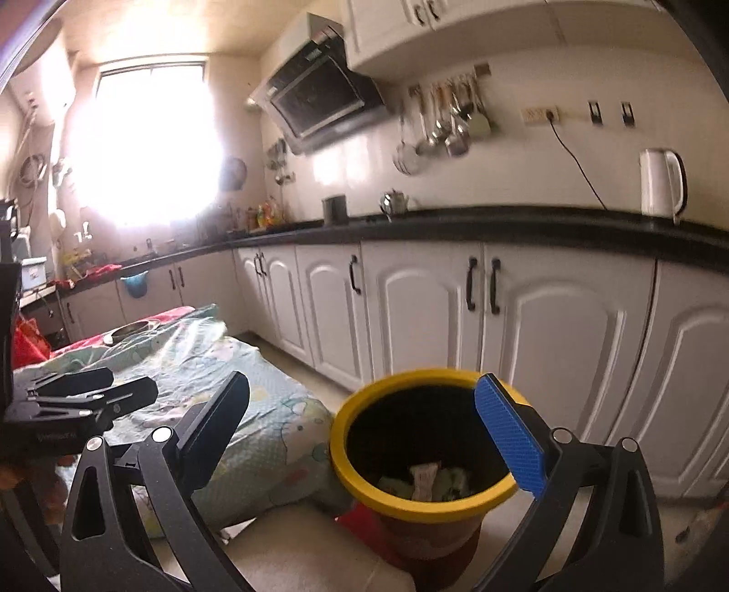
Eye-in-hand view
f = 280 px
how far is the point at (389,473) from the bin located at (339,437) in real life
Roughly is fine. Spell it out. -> Twenty centimetres
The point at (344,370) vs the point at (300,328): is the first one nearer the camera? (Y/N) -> Y
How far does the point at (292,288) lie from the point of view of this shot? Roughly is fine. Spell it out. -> One hundred twenty-four centimetres
